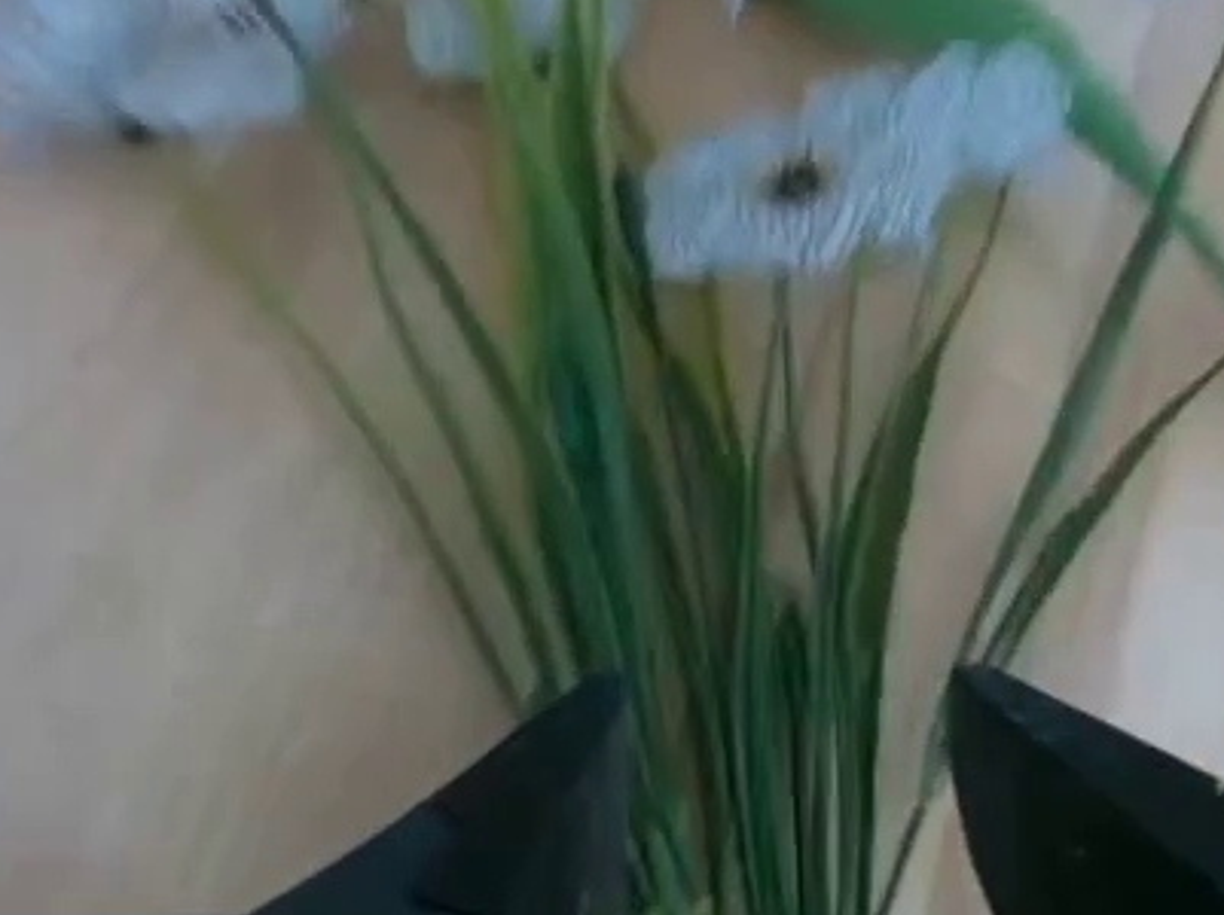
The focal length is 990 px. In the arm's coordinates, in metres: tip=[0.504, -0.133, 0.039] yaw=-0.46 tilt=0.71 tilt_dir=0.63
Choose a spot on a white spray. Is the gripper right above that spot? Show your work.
White spray: pixel (746, 577)
Where the gripper would land: (652, 723)
Error right in the image ≈ 0.015 m
Error up in the image ≈ 0.023 m
Image right, in the arm's axes = (cos(yaw), sin(yaw)) = (cos(-0.46), sin(-0.46)) = (0.896, -0.444)
Image up, in the arm's axes = (-sin(yaw), cos(yaw)) = (0.444, 0.896)
Move = error right * image right + error up * image up = 0.015 * (0.896, -0.444) + 0.023 * (0.444, 0.896) = (0.024, 0.014) m
Goal = tip + move = (0.504, -0.133) + (0.024, 0.014) = (0.528, -0.119) m
Length of the move = sqrt(0.024^2 + 0.014^2) = 0.028 m
Lined up (within 0.02 m)? 0.028 >= 0.02, so no
